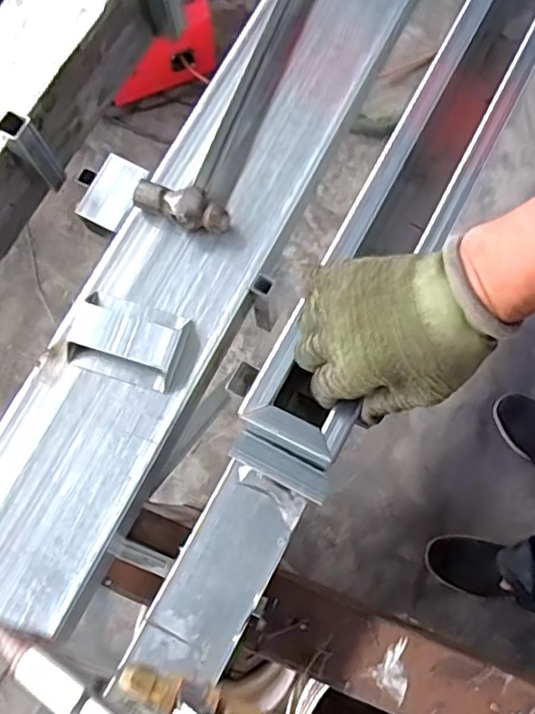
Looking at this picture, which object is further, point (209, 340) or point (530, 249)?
point (209, 340)

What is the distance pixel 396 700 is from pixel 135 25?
76.1 cm

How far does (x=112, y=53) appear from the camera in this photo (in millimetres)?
691

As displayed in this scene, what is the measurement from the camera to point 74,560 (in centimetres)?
55.7

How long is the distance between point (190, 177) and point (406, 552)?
0.92 meters

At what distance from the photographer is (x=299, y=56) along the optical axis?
672 millimetres

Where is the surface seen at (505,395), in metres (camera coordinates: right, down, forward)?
(0.500, 0.081, 1.264)

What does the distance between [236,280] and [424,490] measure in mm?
828

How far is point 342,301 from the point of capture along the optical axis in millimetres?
401

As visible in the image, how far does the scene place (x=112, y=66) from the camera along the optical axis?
69.7cm

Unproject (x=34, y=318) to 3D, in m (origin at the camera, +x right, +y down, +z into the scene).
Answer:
(-0.484, -0.079, 1.325)

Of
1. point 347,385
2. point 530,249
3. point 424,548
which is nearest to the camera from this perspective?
point 530,249

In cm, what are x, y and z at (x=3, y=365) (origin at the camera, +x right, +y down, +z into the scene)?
(-55.1, 1.9, 132.8)

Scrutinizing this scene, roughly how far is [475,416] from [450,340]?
3.235ft

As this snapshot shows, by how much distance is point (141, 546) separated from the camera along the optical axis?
60.9 centimetres

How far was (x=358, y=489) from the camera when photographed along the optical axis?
4.143ft

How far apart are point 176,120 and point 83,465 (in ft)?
3.49

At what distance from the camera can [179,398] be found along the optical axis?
59.7 cm

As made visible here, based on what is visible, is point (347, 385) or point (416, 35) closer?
point (347, 385)

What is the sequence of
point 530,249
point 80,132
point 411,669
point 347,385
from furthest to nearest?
point 80,132 > point 411,669 > point 347,385 > point 530,249

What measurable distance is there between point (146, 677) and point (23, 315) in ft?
3.88

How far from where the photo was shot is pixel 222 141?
64.0cm

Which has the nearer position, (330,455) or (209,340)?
(330,455)
